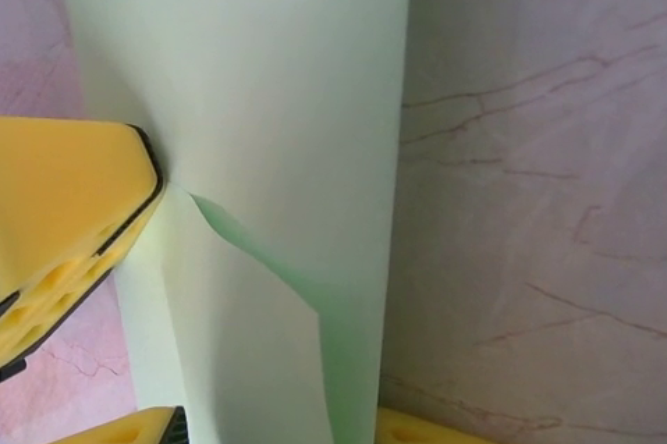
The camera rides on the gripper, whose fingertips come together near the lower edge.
To line the hand up with the paper located at (238, 20), how far left or right, and how far up or down, in centimetres? Left: 0.4 centimetres; up: 6.4 centimetres.
How much does the wrist need to advance for the fingertips to be even with the paper located at (238, 20), in centimetres? 2.5 centimetres.
